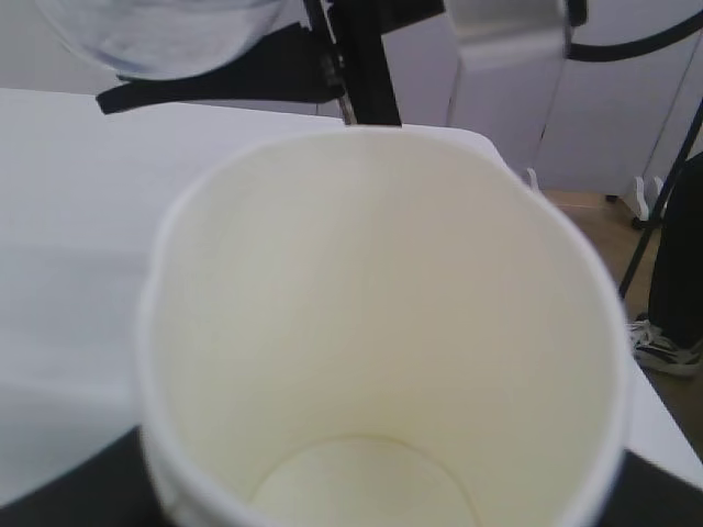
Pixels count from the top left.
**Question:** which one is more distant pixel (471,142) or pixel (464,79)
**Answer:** pixel (464,79)

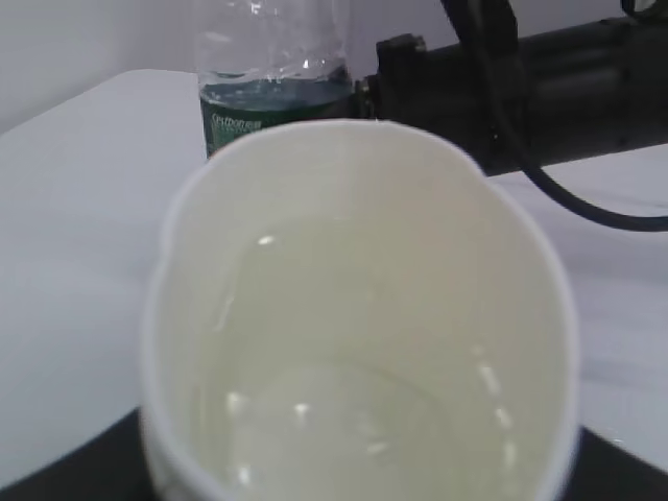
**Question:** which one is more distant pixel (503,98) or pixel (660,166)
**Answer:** pixel (660,166)

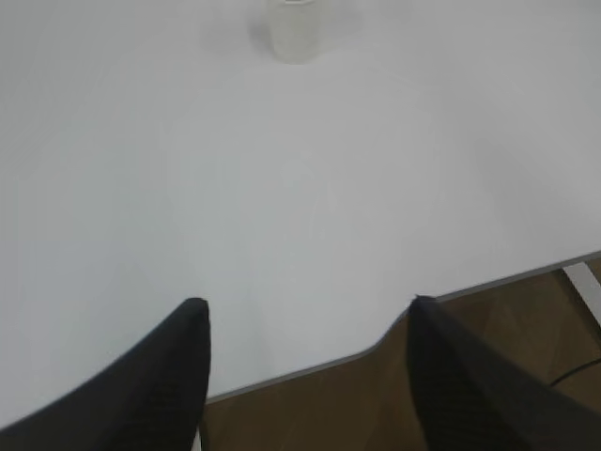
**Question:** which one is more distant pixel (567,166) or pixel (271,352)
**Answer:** pixel (567,166)

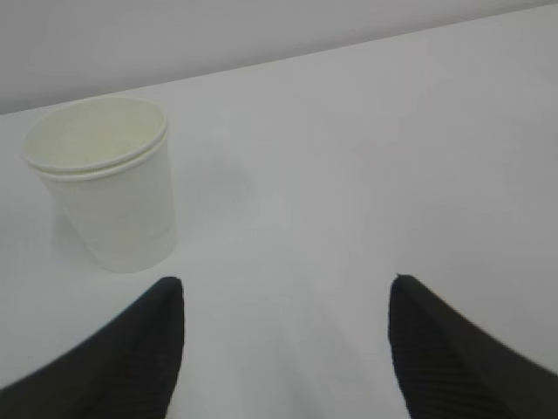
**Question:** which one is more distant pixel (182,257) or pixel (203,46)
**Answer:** pixel (203,46)

